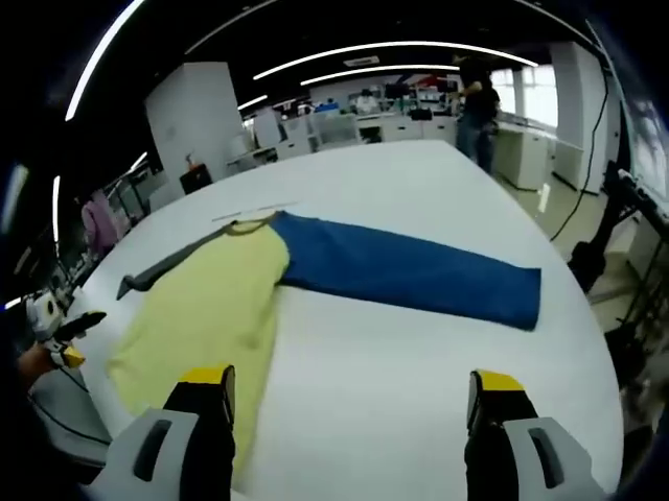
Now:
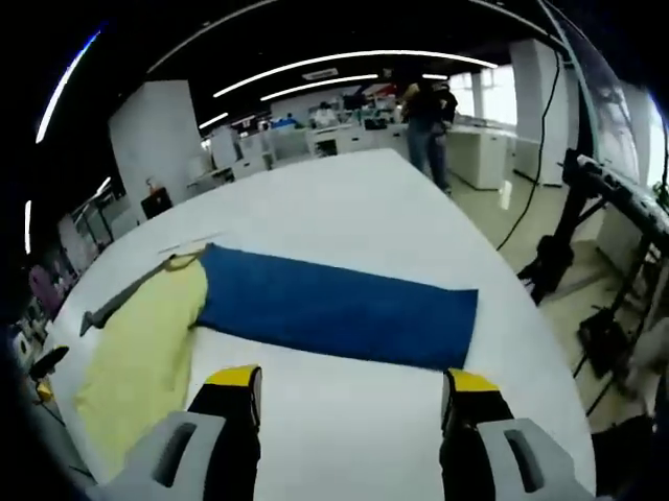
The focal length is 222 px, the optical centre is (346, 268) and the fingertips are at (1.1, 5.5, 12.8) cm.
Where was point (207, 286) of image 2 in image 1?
[287, 248]
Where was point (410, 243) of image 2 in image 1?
[476, 224]
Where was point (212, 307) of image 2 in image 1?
[297, 267]
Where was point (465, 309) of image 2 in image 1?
[532, 283]
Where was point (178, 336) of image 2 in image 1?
[262, 294]
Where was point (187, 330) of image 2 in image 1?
[273, 288]
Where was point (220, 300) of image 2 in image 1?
[304, 261]
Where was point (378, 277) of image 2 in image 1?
[453, 249]
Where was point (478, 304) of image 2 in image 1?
[541, 281]
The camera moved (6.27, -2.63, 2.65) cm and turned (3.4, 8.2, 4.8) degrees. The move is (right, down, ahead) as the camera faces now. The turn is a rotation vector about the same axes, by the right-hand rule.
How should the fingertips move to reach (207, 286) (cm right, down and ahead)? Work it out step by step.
Same point in image 1: (287, 248)
Lens distortion: too large to triangulate
Depth ≈ 26.7 cm
Right of the camera ≈ -19.4 cm
Down from the camera ≈ 2.5 cm
Offset = (right, down, depth) - fingertips = (-19.4, 2.5, 26.7) - (1.1, 5.5, 12.8) = (-20.5, -3.0, 13.9) cm
Between the fingers? no
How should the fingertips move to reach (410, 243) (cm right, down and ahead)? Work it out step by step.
Same point in image 1: (476, 224)
Lens distortion: too large to triangulate
Depth ≈ 28.1 cm
Right of the camera ≈ 8.4 cm
Down from the camera ≈ -3.3 cm
Offset = (right, down, depth) - fingertips = (8.4, -3.3, 28.1) - (1.1, 5.5, 12.8) = (7.3, -8.8, 15.3) cm
Between the fingers? no
